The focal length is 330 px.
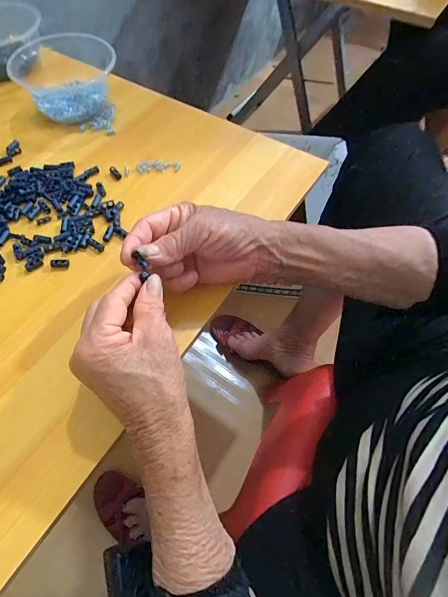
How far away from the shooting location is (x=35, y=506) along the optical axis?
21.7 cm

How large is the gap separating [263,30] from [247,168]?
1.148 metres

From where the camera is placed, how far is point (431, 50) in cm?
77.8

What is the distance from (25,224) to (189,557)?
13.51 inches

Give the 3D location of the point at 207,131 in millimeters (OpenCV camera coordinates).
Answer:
(-30, -220, 452)

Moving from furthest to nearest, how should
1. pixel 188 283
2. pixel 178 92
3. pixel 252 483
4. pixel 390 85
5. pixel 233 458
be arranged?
pixel 178 92
pixel 390 85
pixel 233 458
pixel 252 483
pixel 188 283

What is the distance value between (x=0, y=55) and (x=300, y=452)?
713 millimetres

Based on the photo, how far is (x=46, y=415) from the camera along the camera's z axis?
0.250 metres

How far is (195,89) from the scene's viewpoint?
124.7 centimetres

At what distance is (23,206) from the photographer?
34.7 cm

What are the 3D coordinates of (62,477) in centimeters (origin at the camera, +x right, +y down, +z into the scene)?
(-12.5, 13.7, 22.9)

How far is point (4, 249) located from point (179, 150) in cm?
24.8

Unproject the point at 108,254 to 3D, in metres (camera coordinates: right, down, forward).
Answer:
(-0.127, -0.044, 0.336)

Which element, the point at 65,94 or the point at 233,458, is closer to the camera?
the point at 65,94

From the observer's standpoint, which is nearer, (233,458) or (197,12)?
(233,458)

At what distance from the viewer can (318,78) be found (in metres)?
1.440

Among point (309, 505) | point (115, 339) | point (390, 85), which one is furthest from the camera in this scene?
point (390, 85)

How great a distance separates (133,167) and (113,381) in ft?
0.977

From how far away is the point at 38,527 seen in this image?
8.23 inches

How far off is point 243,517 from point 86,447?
239 millimetres

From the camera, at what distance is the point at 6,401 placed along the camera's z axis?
25.0 cm

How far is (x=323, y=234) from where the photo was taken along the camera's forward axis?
0.307 m

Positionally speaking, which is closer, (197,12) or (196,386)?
(196,386)
